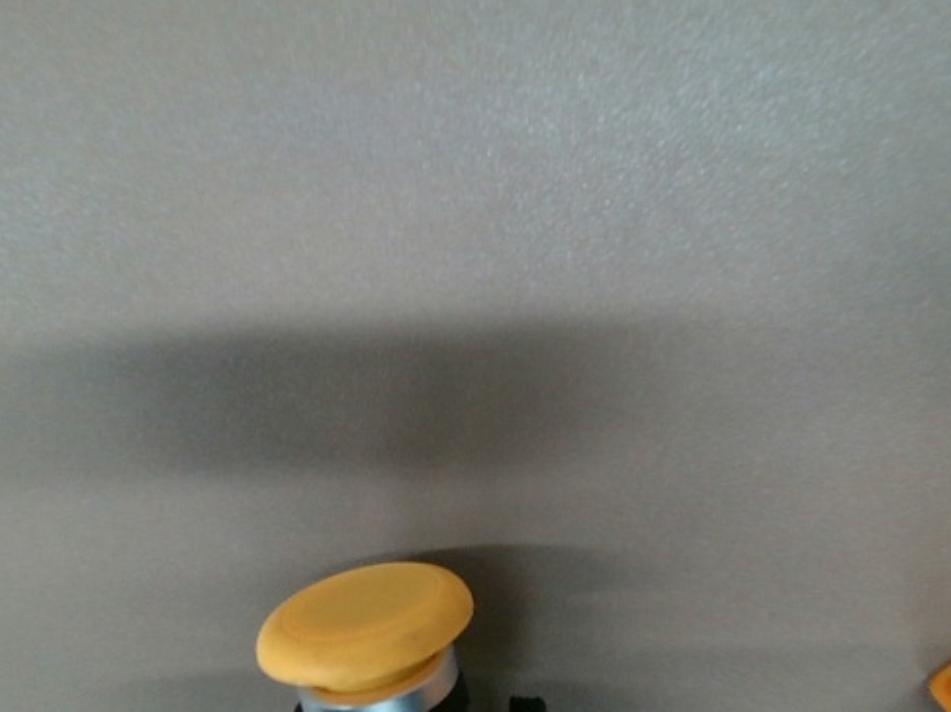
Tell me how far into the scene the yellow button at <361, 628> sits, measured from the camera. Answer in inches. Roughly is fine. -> Looks like 5 inches.
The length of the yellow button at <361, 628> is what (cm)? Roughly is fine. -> 4 centimeters.
